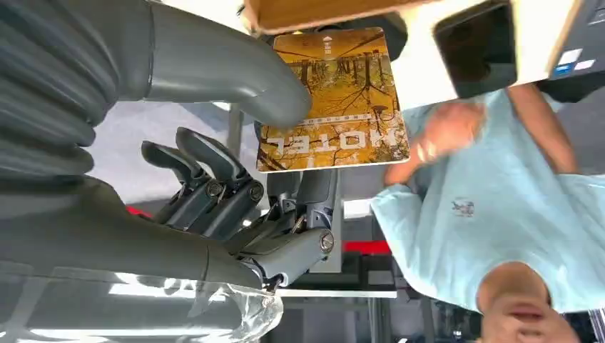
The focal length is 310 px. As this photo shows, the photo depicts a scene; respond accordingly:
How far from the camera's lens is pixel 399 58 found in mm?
430

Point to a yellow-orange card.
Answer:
(331, 101)
